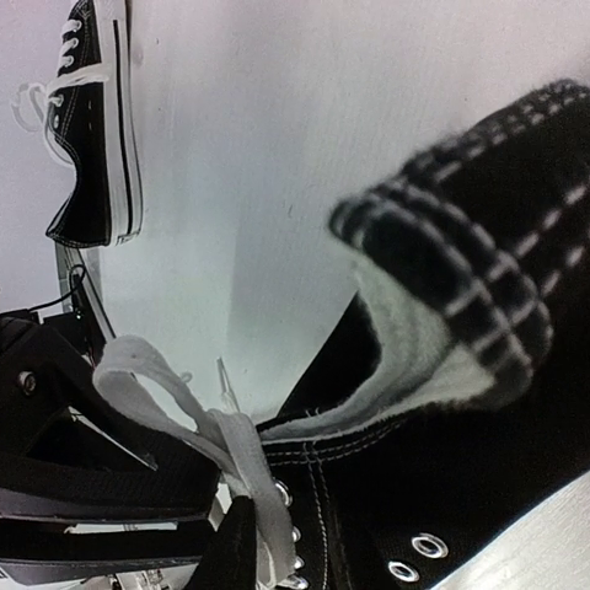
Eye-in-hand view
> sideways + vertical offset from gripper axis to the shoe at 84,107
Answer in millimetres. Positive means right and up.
[-156, 93]
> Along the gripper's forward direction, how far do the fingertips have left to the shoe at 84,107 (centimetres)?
24.0
